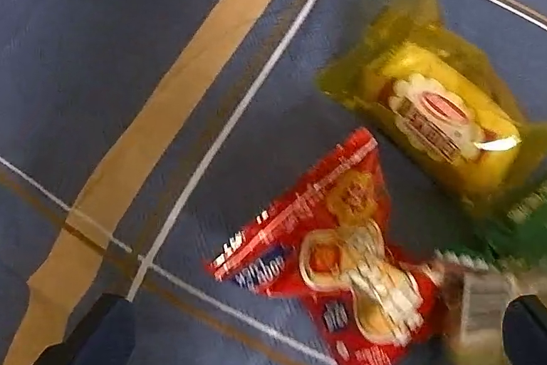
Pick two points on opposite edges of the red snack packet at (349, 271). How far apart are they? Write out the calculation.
Real size ≈ 7.0 cm
Endpoints: (283, 195), (411, 342)
Size in the image = √((411 - 283)² + (342 - 195)²) = 195 px
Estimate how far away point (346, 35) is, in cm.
22.1
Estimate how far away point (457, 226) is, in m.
0.190
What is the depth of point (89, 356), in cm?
7.8
